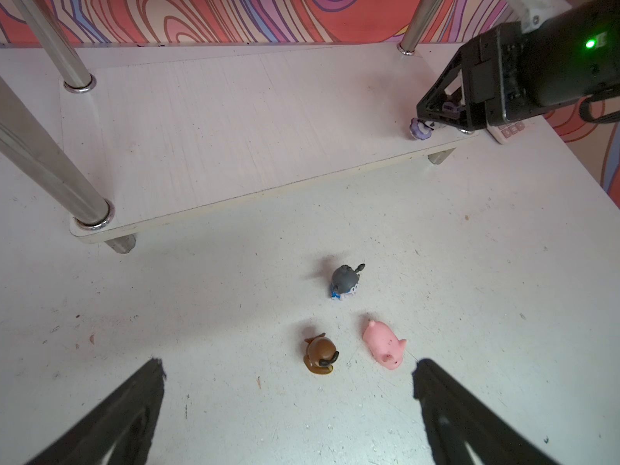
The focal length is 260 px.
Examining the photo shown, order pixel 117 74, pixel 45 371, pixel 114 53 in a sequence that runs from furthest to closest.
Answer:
pixel 114 53 > pixel 117 74 > pixel 45 371

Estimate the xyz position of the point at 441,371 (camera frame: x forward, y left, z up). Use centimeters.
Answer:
(8.9, -4.2, -4.2)

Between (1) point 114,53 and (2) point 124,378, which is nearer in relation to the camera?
(2) point 124,378

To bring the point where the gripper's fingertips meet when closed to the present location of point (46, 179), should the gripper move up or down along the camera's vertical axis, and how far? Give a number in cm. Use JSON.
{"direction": "up", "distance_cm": 8.0}

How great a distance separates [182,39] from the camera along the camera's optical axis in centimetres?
43.9

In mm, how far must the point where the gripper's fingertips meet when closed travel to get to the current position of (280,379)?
189

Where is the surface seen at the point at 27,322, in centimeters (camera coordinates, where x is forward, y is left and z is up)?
(22.3, 26.5, -8.0)

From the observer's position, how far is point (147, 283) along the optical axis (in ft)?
0.86

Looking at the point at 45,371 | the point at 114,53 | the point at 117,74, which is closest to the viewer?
the point at 45,371

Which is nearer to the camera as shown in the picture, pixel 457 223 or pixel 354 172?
pixel 354 172

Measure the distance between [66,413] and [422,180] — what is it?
487mm

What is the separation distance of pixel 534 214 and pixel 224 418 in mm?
515

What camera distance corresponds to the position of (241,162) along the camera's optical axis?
0.891 feet

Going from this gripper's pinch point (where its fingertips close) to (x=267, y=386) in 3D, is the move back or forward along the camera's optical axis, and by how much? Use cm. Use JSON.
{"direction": "forward", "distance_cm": 16.0}

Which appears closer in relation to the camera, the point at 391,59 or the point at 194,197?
the point at 194,197

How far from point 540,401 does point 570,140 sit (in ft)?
1.75

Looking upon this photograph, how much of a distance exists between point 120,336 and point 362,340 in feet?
0.82

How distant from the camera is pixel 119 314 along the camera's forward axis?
0.805ft

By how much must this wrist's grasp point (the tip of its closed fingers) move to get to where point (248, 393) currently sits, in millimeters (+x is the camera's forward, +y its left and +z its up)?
(153, 52, -96)

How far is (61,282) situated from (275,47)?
1.545 feet

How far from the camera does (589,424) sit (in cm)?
32.5

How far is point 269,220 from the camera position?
32.7 centimetres

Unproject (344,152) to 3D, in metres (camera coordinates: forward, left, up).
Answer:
(0.312, -0.039, 0.089)

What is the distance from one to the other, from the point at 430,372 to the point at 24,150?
22.2 centimetres

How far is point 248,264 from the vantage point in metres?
0.30

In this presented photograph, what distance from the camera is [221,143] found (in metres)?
0.28

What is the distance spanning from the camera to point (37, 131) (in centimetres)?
13.5
